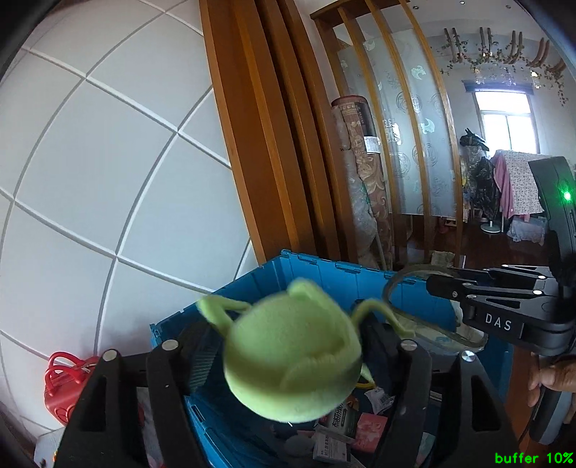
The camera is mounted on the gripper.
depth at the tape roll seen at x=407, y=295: 14 inches.
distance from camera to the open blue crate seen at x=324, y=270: 20 inches.
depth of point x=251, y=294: 22 inches.
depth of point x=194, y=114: 24 inches.
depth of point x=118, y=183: 19 inches.
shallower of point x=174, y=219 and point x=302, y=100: Point x=174, y=219.
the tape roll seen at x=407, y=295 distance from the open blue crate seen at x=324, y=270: 8 inches.
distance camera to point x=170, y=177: 23 inches.
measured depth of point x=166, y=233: 24 inches.
